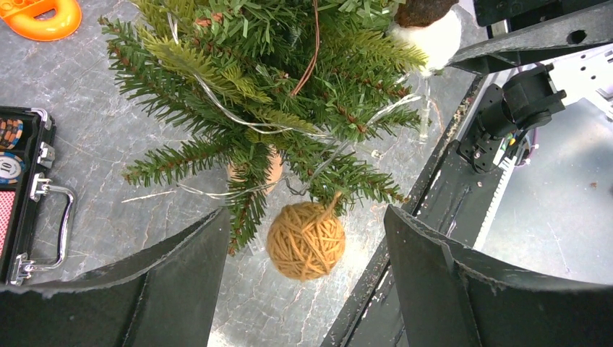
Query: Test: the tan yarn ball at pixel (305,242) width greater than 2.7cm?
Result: yes
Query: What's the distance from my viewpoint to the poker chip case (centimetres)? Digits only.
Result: 38.9
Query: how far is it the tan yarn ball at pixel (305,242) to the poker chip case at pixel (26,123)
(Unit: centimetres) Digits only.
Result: 41.8
